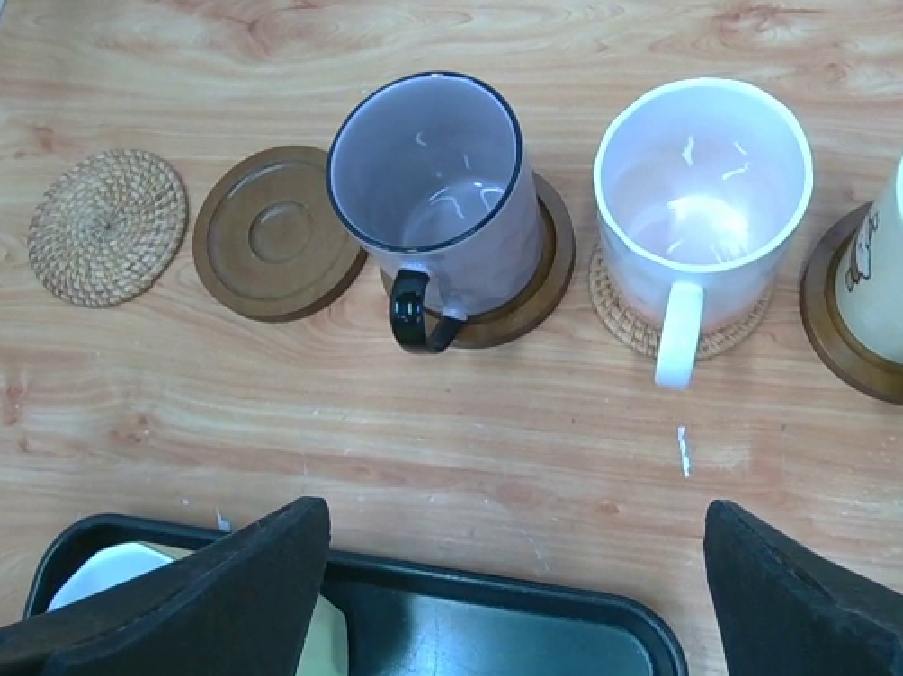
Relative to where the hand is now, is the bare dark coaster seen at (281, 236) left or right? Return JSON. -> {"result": "left"}
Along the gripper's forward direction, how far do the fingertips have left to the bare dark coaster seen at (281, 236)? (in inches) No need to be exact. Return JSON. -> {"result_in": 11}
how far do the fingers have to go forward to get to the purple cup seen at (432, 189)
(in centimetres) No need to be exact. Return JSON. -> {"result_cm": 26}
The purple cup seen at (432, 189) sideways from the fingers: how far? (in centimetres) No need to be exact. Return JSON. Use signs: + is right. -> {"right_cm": -5}
